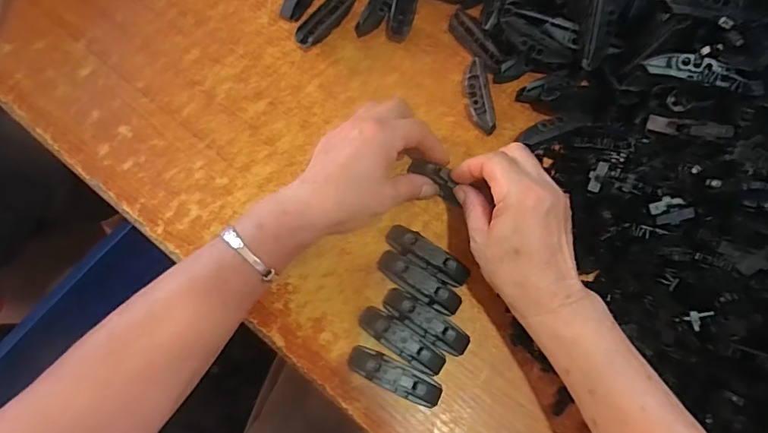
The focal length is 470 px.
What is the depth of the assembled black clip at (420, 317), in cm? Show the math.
Endpoints: (387, 291), (465, 349)
Physical size ~ 7.7 cm
Size in pixels = sqrt((465 - 387)**2 + (349 - 291)**2) = 97 px
Distance from the camera = focal length * physical size / size in pixels = 470 * 7.7 / 97 = 37.3 cm
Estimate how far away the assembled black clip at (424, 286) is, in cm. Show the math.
Endpoints: (379, 257), (458, 309)
Physical size ~ 7.6 cm
Size in pixels = sqrt((458 - 379)**2 + (309 - 257)**2) = 95 px
Distance from the camera = focal length * physical size / size in pixels = 470 * 7.6 / 95 = 37.6 cm
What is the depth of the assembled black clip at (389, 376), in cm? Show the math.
Endpoints: (349, 353), (440, 399)
Physical size ~ 7.7 cm
Size in pixels = sqrt((440 - 349)**2 + (399 - 353)**2) = 102 px
Distance from the camera = focal length * physical size / size in pixels = 470 * 7.7 / 102 = 35.5 cm
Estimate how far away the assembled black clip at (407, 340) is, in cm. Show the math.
Endpoints: (362, 312), (440, 371)
Physical size ~ 7.7 cm
Size in pixels = sqrt((440 - 362)**2 + (371 - 312)**2) = 98 px
Distance from the camera = focal length * physical size / size in pixels = 470 * 7.7 / 98 = 36.9 cm
